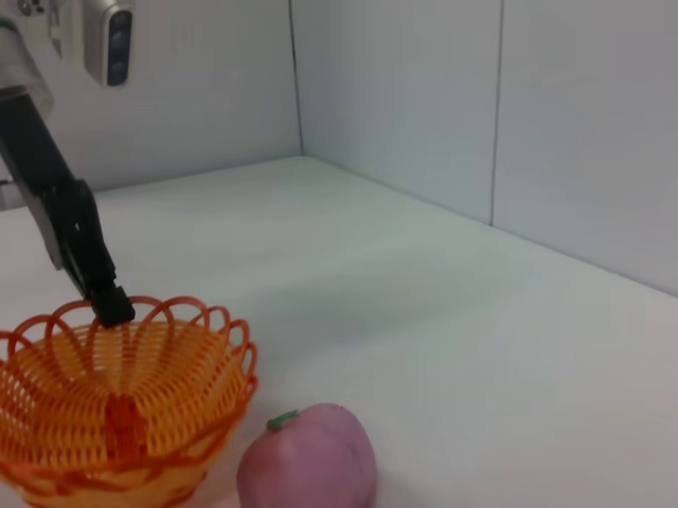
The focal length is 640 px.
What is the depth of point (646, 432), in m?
0.339
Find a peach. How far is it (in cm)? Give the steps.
Location: (307, 461)
Opposite edges: (243, 455), (374, 455)
Size in the image = 374 - 243 = 131 px
Real size ≈ 5.9 cm
Distance = focal length × real size / size in the image = 640 × 5.9 / 131 = 28.8 cm
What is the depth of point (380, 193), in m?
0.741
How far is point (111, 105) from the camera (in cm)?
78.1
